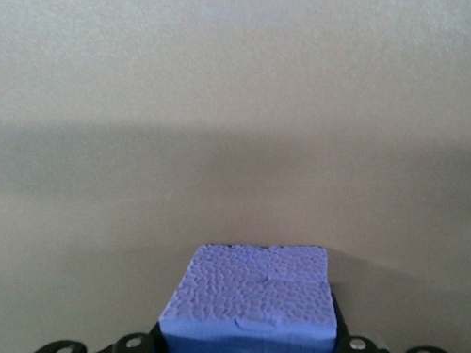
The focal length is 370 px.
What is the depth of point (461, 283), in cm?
16.6
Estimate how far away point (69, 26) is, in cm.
14.6
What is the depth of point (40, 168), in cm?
16.2
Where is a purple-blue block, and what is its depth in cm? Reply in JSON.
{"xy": [249, 325], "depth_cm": 11.0}
